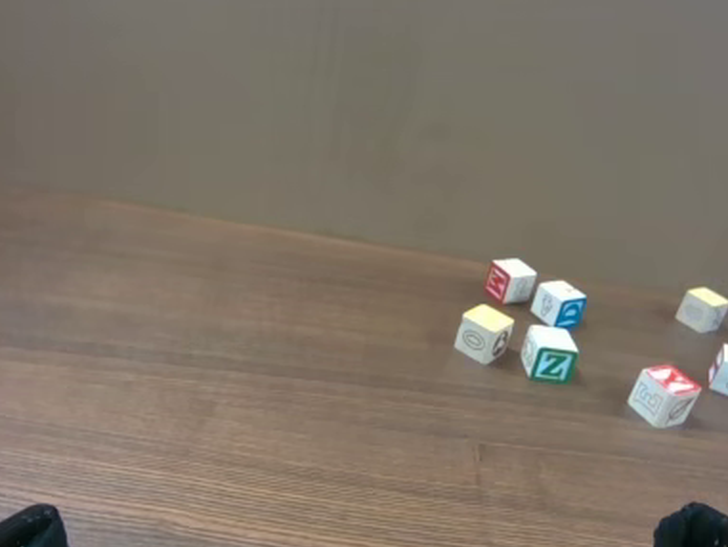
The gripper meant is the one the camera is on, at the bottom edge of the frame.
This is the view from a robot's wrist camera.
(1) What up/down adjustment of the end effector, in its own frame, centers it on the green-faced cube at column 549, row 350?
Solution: Down 14.7 cm.
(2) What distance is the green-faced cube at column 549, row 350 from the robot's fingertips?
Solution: 37.5 cm.
